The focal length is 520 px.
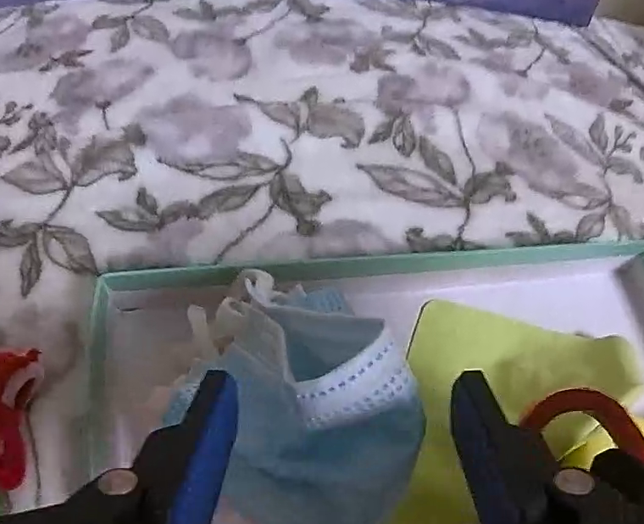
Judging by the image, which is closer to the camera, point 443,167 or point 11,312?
point 11,312

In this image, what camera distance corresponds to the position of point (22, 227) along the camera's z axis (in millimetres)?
238

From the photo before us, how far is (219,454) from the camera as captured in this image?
0.101 m

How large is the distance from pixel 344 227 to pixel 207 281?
83 mm

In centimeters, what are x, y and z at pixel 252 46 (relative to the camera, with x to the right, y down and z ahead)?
(-4.9, -14.7, 33.2)

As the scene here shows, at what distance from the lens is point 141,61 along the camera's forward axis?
0.311m

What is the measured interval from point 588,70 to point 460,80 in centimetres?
15.3

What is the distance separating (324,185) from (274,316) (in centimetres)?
14.3

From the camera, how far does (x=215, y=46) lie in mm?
328

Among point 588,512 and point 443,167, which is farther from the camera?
point 443,167

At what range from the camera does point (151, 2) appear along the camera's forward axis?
0.346 meters

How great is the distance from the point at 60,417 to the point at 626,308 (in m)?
0.301

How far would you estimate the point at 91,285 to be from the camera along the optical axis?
229mm

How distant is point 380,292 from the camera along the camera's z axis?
0.804ft

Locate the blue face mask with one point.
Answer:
[326, 432]

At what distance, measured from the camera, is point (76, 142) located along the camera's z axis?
262mm

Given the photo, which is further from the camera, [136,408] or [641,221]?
[641,221]

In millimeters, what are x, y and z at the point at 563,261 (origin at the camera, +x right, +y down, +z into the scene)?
(128, 0, 256)
